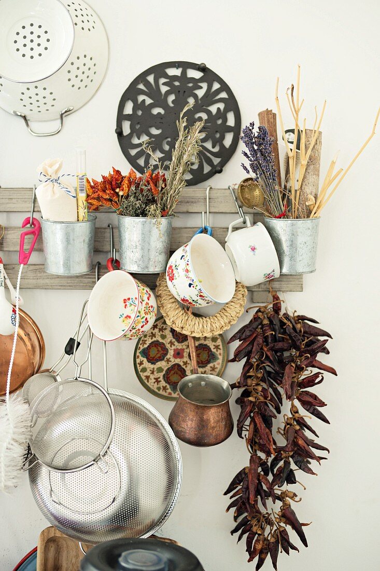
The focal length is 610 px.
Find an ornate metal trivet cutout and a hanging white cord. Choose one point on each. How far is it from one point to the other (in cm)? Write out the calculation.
Ornate metal trivet cutout: at (166, 108), depth ≈ 103.0 cm
Hanging white cord: at (14, 338), depth ≈ 101.1 cm
Offset across the image ≈ 45.9 cm
Depth offset = 103.0 − 101.1 = 1.9 cm
Total distance = √(offset across the image² + depth offset²) = √(45.9² + 1.9²) = 45.9 cm
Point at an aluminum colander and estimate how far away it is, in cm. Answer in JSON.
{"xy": [121, 483], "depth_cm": 96.2}
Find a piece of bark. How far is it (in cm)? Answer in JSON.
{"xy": [311, 173], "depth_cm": 96.8}
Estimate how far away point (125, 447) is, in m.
0.973
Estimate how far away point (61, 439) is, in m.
0.968
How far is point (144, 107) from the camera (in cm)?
103.3
